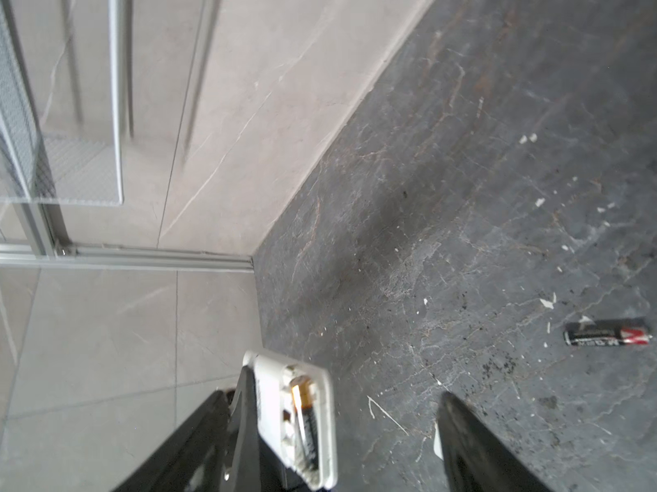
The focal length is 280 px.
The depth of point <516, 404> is 224 millimeters.
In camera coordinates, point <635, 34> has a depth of 183 millimeters.
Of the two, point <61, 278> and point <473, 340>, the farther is point <61, 278>.
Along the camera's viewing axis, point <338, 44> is 374 millimeters out.
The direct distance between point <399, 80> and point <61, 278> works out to 751 millimeters.
